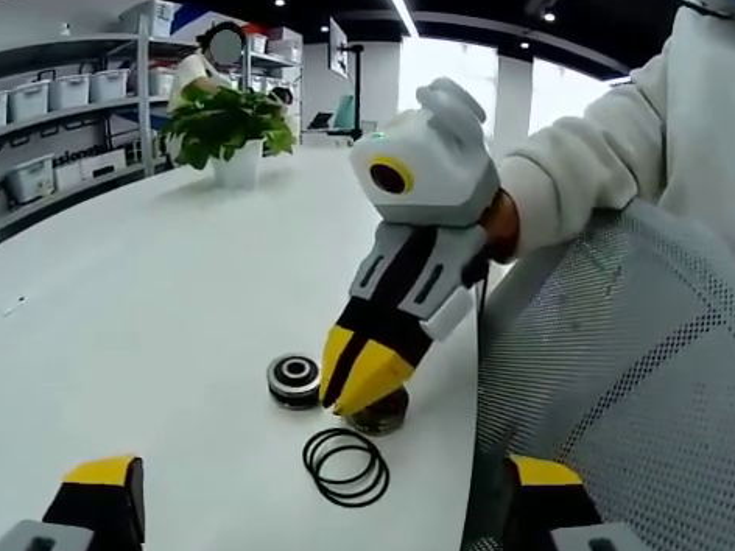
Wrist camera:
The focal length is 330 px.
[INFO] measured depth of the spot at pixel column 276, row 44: 3.296 meters
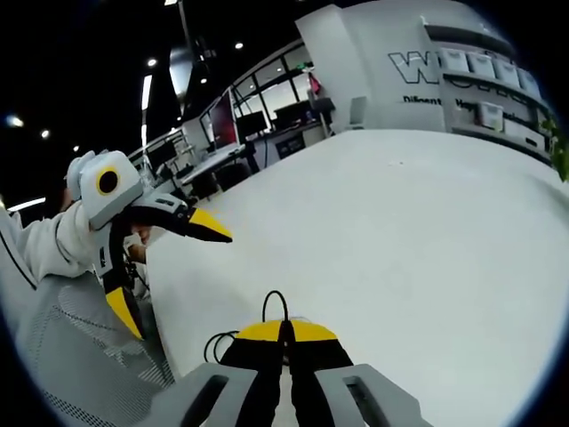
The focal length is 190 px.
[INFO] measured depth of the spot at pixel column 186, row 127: 3.148 meters
